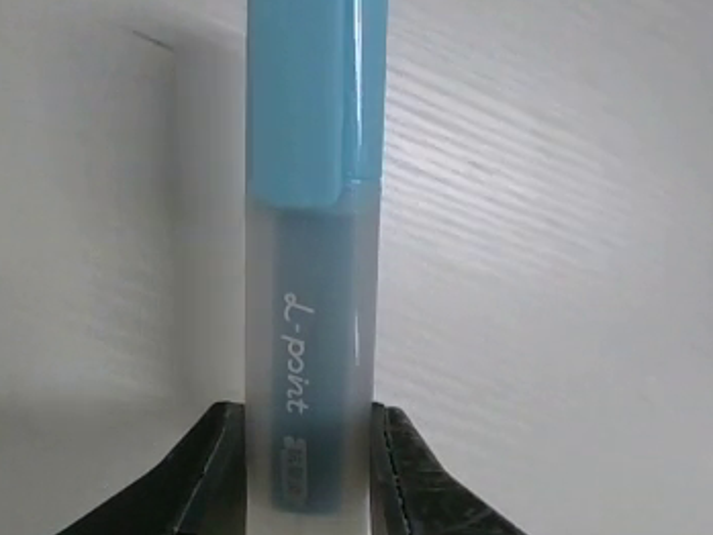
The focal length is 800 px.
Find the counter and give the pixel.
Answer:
(705, 141)

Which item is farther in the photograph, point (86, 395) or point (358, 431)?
point (86, 395)

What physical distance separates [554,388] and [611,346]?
0.020 meters

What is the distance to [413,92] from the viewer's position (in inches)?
7.54

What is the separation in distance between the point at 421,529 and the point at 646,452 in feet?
0.499

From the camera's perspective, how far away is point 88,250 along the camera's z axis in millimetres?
171

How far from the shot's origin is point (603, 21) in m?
0.206

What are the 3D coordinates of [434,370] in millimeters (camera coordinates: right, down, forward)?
(19, 26, 196)

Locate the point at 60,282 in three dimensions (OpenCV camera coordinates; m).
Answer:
(-0.063, 0.003, 0.169)

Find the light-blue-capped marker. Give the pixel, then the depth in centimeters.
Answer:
[319, 225], 13.2 centimeters

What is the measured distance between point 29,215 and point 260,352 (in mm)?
65

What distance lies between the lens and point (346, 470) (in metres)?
0.138

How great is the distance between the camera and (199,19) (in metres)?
0.176

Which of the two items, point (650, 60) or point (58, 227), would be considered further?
point (650, 60)

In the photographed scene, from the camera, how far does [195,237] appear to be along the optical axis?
0.583 feet

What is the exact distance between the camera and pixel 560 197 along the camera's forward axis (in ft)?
0.671

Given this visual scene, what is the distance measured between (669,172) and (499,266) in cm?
5.5

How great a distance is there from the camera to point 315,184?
13.0 centimetres
